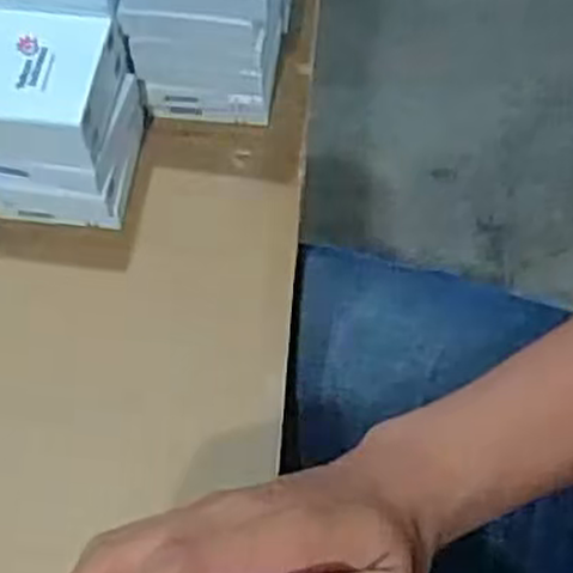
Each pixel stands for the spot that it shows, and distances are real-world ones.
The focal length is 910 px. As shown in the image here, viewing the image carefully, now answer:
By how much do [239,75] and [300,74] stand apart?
0.274 feet

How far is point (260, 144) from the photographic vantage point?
65.1 cm

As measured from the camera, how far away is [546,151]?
1.674 m

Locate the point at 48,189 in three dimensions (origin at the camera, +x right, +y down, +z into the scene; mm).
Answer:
(-149, -60, 574)

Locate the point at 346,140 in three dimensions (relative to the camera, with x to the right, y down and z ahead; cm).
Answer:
(10.2, -25.1, 164.1)

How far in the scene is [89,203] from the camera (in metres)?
0.582

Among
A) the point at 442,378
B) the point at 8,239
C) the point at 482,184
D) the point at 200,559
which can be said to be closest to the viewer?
the point at 200,559

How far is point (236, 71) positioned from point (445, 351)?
0.742 ft

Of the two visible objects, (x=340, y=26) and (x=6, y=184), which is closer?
(x=6, y=184)

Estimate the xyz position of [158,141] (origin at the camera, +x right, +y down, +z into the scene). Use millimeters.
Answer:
(-90, -99, 644)

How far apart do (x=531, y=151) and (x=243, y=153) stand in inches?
44.57

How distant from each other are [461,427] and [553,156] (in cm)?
137.6

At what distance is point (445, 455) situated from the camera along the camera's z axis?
38.2cm

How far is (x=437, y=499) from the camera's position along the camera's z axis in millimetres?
374

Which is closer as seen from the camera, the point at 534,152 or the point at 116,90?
the point at 116,90

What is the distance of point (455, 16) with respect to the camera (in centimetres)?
176.6

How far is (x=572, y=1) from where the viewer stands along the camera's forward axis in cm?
184.1

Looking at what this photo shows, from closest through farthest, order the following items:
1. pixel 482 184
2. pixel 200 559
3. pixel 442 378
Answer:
pixel 200 559
pixel 442 378
pixel 482 184

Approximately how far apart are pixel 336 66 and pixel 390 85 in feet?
0.336

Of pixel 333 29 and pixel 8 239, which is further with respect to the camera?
pixel 333 29

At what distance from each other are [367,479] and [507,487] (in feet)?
0.198

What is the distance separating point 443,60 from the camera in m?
1.733

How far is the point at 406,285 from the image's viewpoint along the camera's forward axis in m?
0.610
